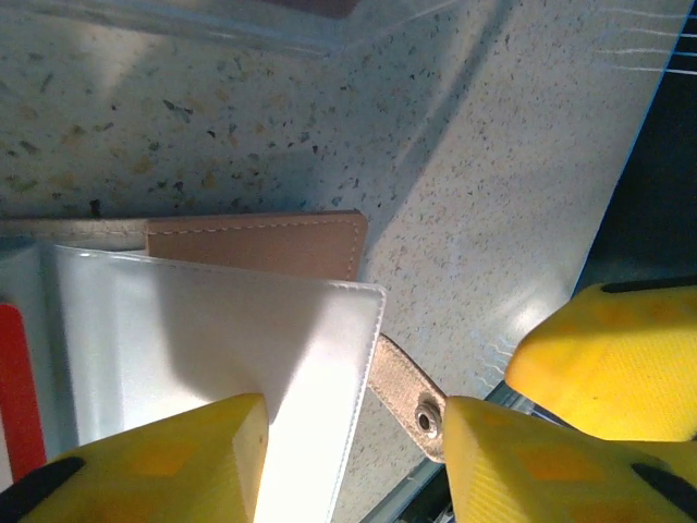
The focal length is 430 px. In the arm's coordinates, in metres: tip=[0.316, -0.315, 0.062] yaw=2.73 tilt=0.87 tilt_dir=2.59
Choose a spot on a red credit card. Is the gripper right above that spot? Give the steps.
Red credit card: at (23, 433)
Where the gripper would land: (343, 408)
Error right in the picture ≈ -0.050 m
Error up in the picture ≈ 0.012 m, after correcting for the viewing angle (in raw pixels, the point is below the landing spot)
Picture right, in the arm's axes = (cos(yaw), sin(yaw)) = (cos(2.73), sin(2.73)) = (-0.916, 0.400)
Picture up, in the arm's axes = (-sin(yaw), cos(yaw)) = (-0.400, -0.916)
Move = error right × picture right + error up × picture up = -0.050 × (-0.916, 0.400) + 0.012 × (-0.400, -0.916) = (0.041, -0.031) m
New position = tip + move = (0.316, -0.315) + (0.041, -0.031) = (0.357, -0.346) m
Length of the move = √(0.041² + (-0.031)²) = 0.051 m
Lined up (within 0.02 m)? 0.051 ≥ 0.02, so no
